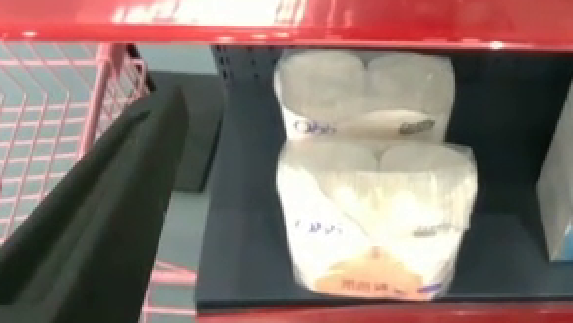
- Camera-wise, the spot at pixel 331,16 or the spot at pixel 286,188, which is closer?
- Pretty sure it's the spot at pixel 331,16.
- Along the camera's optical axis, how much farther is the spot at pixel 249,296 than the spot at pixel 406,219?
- It's 13 cm farther away.
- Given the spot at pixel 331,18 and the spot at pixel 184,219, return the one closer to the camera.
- It looks like the spot at pixel 331,18 is nearer.
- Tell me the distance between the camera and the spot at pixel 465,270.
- The camera is 66 cm from the spot at pixel 465,270.
